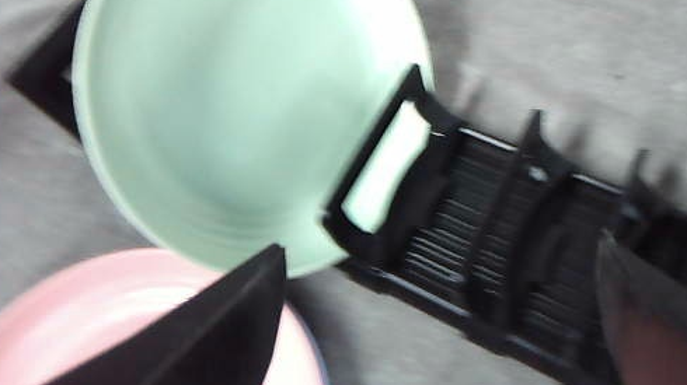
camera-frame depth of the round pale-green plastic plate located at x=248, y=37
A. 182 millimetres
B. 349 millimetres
B
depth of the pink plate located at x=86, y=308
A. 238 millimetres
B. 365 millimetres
B
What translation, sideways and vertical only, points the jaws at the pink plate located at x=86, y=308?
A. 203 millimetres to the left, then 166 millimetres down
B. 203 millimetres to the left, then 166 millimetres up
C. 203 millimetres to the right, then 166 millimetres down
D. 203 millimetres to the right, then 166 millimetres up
A
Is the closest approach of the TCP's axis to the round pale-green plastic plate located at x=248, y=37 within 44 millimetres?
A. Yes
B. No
B
